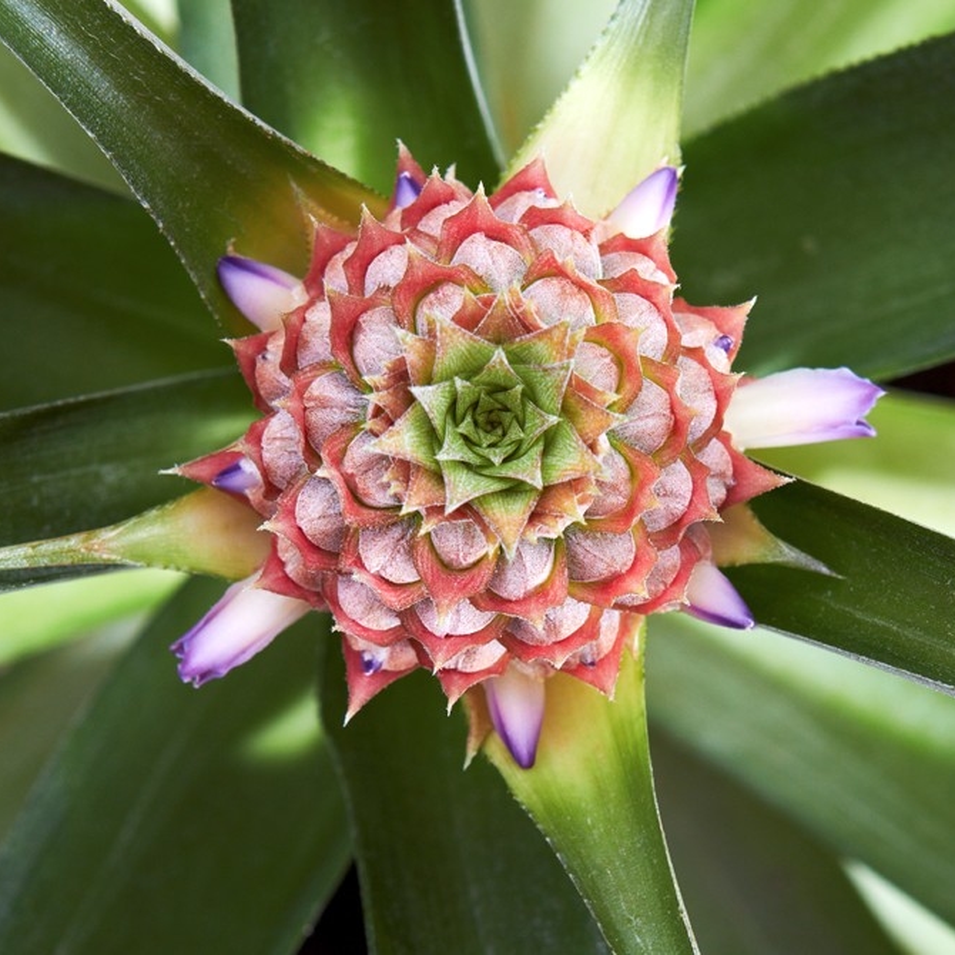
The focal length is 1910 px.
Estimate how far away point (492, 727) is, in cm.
22.1
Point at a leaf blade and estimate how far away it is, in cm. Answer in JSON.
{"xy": [442, 837], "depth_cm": 24.4}
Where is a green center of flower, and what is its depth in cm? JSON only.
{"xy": [495, 428], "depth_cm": 19.3}
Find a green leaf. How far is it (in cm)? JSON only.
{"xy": [176, 811], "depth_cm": 27.7}
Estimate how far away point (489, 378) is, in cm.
19.2
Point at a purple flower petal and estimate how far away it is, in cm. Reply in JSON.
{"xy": [800, 408], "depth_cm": 21.9}
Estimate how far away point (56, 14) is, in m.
0.198
